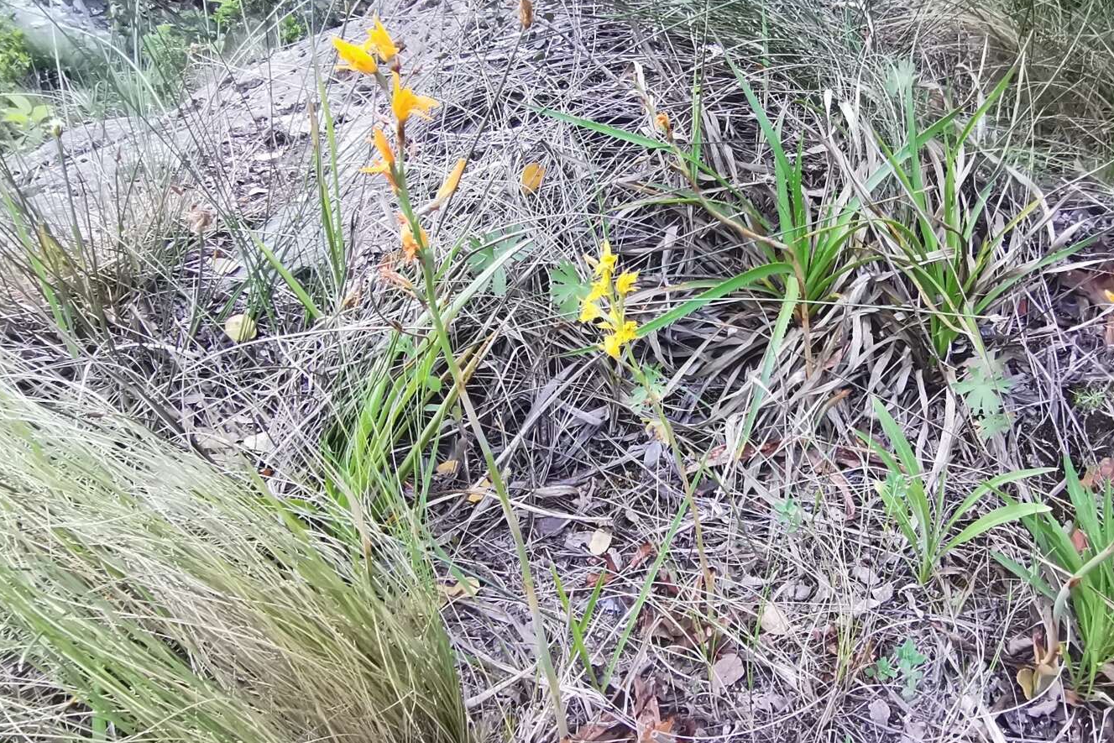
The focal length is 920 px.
The estimated depth of the green grass blade at (713, 295) from the camera is 100.1 centimeters.
The flowering stem at (489, 452) is at a depth of 66.9 centimeters.
Pixel (1053, 344) lies at roughly 103.6 centimeters from the camera.
